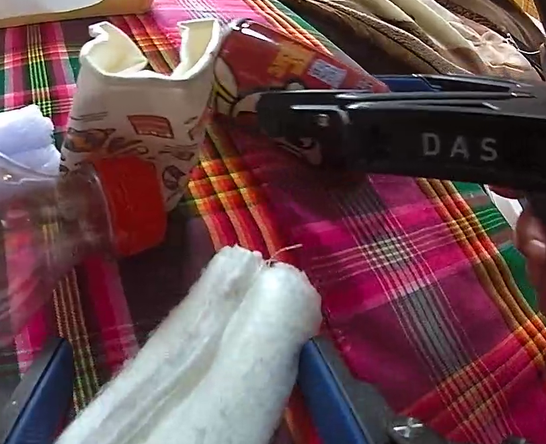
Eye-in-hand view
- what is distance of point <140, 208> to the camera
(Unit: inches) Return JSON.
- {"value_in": 4.3}
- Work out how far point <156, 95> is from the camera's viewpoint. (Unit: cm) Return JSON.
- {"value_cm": 9.5}
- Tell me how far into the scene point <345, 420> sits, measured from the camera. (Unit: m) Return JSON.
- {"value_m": 0.084}
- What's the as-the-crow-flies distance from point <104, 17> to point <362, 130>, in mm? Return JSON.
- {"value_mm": 233}
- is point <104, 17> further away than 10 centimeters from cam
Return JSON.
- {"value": true}
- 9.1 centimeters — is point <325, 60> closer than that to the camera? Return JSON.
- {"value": false}
